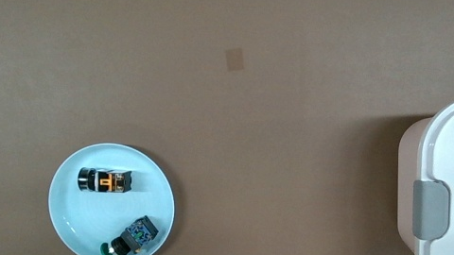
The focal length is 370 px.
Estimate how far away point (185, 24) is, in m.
0.515
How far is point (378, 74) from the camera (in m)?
0.521
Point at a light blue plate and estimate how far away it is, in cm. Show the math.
Pixel: (89, 219)
Edges: (48, 205), (173, 205)
Apparent size = 173 - 48 = 125 px
Real size: about 18.4 cm
Depth = focal length * real size / apparent size = 370 * 18.4 / 125 = 54.5 cm
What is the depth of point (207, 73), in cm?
52.5
